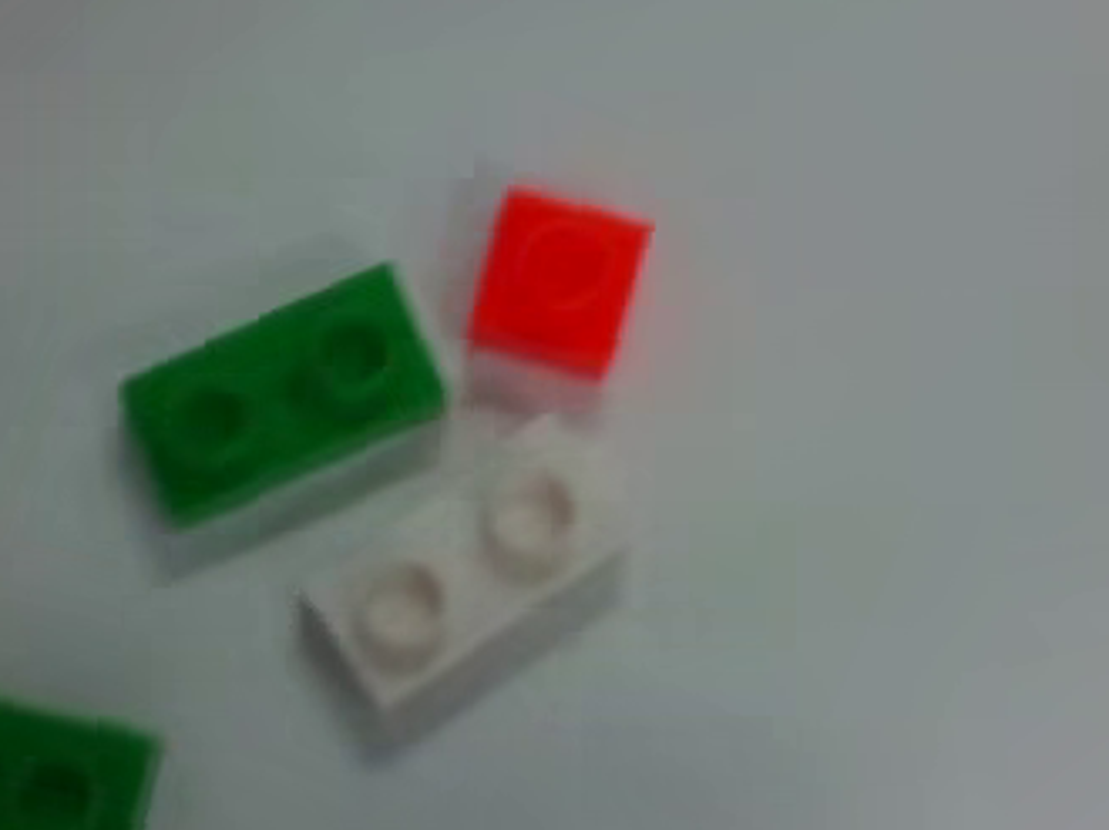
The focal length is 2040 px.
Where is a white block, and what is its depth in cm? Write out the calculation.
Position in the image: (536, 522)
Opposite edges: (341, 653), (611, 464)
Span in the image = √((611 − 341)² + (653 − 464)²) = 330 px
Actual span ≈ 3.3 cm
Distance from the camera = focal length × actual span / span in the image = 2040 × 3.3 / 330 = 20.4 cm
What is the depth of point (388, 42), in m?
0.222
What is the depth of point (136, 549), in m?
0.216
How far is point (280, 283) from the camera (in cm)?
21.9
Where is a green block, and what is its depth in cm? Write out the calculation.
Position in the image: (334, 371)
Opposite edges: (145, 459), (417, 335)
Span in the image = √((417 − 145)² + (459 − 335)²) = 299 px
Actual span ≈ 3.0 cm
Distance from the camera = focal length × actual span / span in the image = 2040 × 3.0 / 299 = 20.5 cm
